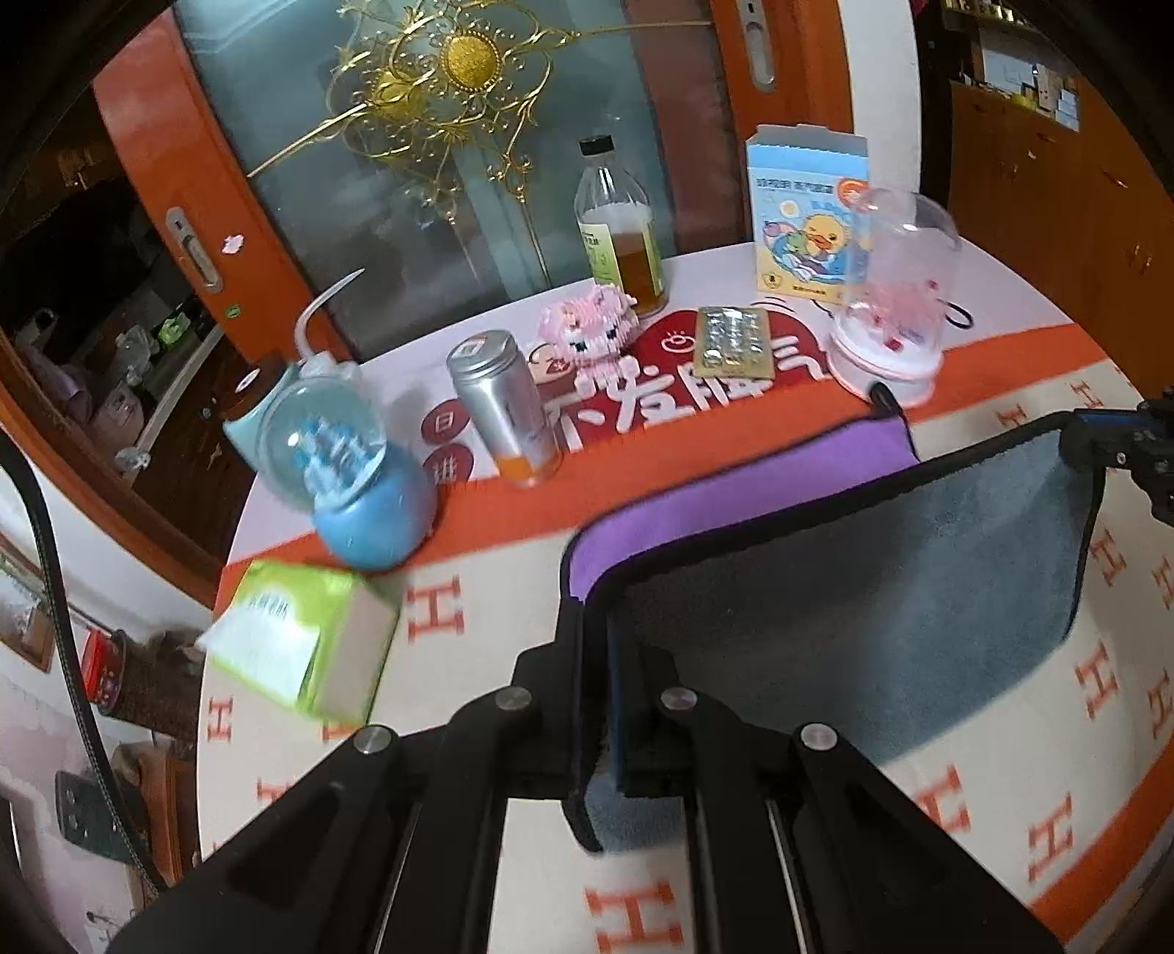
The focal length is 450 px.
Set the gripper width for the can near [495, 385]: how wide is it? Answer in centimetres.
5.0 cm
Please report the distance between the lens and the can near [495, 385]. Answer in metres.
0.283 m
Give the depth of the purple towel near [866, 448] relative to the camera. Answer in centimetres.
27.8 cm
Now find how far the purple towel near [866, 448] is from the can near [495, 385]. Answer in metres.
0.262 m
